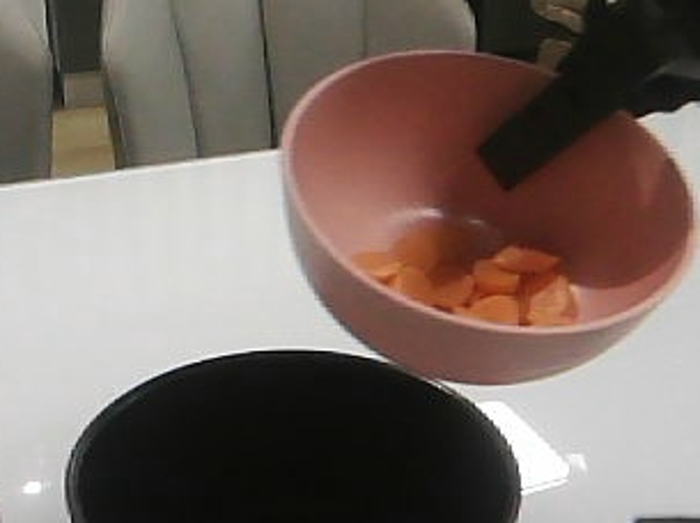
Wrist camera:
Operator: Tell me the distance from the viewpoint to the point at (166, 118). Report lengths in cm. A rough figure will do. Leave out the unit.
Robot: 131
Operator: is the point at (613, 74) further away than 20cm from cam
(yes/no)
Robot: yes
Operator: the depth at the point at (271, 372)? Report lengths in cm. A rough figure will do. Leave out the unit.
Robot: 49
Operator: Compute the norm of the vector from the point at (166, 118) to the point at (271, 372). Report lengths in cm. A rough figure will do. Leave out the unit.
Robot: 87
